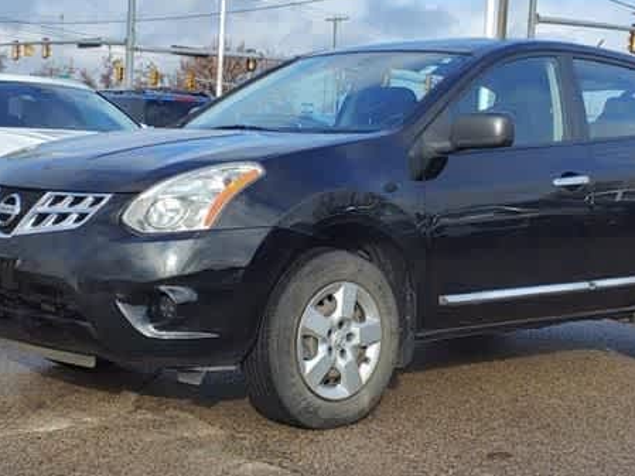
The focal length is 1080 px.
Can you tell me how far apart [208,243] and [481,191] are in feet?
4.60

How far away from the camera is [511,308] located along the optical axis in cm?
507

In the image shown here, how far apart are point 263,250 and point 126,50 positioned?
151 feet

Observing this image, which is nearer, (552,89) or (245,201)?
(245,201)

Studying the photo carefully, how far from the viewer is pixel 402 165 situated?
15.2 ft

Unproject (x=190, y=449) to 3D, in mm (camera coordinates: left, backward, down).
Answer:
(494, -4223, 823)

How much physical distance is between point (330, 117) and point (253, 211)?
1041 mm

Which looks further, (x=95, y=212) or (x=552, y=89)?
(x=552, y=89)

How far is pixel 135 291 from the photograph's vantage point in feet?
13.2

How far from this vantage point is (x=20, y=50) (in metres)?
60.8

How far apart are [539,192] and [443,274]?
2.23ft

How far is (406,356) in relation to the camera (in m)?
4.76

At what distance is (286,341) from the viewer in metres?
4.26

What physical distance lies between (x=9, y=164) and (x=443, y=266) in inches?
76.6

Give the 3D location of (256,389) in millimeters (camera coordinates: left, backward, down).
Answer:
(243, -4343, 605)

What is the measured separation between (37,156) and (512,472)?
7.90ft

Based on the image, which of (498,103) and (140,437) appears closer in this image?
(140,437)

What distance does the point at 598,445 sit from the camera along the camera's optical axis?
445cm

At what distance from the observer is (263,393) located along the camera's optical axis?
433 centimetres

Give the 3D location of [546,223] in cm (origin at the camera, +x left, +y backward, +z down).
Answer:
(-108, -508, -7)

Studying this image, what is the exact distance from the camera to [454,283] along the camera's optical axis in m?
4.82
